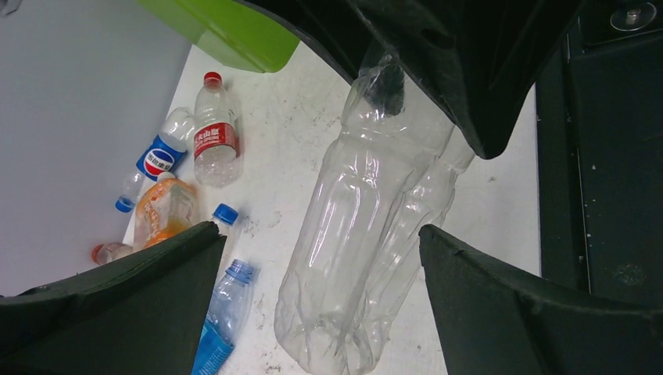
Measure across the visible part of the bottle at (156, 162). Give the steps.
True size ≈ 5.4 cm
Edges: (143, 153), (169, 170)
Size in the image = √((169 − 143)² + (170 − 153)²) = 31 px
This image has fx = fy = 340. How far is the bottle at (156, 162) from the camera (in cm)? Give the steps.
Depth = focal length × true size / size in the image = 340 × 5.4 / 31 = 59.2 cm
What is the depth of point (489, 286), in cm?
8.3
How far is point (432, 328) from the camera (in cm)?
30.0
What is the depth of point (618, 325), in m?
0.046
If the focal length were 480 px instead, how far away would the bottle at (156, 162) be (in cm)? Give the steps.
Depth = focal length × true size / size in the image = 480 × 5.4 / 31 = 83.6 cm
